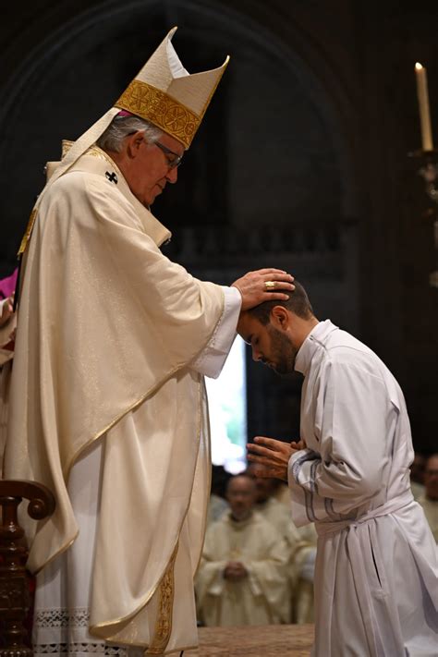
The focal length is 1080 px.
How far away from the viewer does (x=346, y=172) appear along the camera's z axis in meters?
13.9

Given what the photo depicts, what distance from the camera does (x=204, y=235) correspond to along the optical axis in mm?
14680

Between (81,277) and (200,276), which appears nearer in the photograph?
(81,277)

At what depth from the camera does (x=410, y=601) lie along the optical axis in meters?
3.37

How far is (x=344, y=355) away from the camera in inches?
135

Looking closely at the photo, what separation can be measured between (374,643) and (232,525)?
5.77 meters

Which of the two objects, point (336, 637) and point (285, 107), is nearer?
point (336, 637)

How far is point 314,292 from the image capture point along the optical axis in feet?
46.0

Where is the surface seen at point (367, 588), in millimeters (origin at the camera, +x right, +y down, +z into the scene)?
(460, 806, 3348)

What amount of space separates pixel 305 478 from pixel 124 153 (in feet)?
4.22

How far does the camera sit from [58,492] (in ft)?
10.6

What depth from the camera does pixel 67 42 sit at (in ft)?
45.9

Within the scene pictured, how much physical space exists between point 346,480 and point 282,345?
1.90ft

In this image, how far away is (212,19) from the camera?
559 inches

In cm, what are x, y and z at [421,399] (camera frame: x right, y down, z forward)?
(248, 87, 1320)

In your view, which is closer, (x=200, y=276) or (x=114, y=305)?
(x=114, y=305)

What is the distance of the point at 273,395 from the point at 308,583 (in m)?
5.97

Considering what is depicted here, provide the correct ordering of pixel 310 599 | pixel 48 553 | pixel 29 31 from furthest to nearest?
pixel 29 31 > pixel 310 599 > pixel 48 553

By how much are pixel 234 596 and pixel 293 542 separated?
68 centimetres

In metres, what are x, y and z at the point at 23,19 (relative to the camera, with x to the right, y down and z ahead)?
(-2.44, -3.85, 13.46)

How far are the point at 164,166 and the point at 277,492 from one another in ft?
20.3

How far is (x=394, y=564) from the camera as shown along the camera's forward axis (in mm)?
3381

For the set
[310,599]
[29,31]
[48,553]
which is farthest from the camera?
[29,31]
